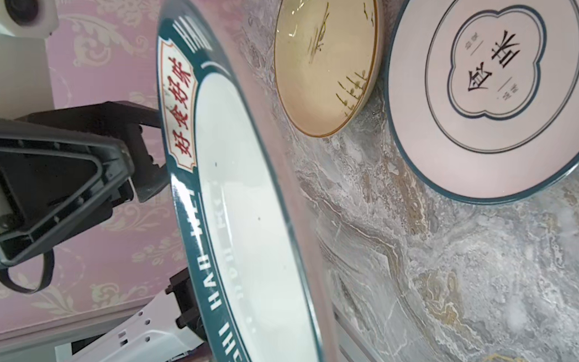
[INFO] the surface at column 24, row 189 depth value: 20.0 cm.
[INFO] the surface at column 330, row 230 depth (from camera): 44.7 cm.
[INFO] the surface at column 547, row 189 depth: 23.4 cm.
[INFO] the surface at column 387, row 36 depth from viewpoint: 34.9 cm.
[INFO] spatial distance the surface at column 484, row 148 to the surface at column 387, row 36: 14.4 cm.
[INFO] lens-to-surface at column 480, row 206 distance: 27.7 cm.
[INFO] camera depth of the surface at column 422, row 72: 31.2 cm.
[INFO] measured depth of the surface at column 484, row 148: 26.7 cm.
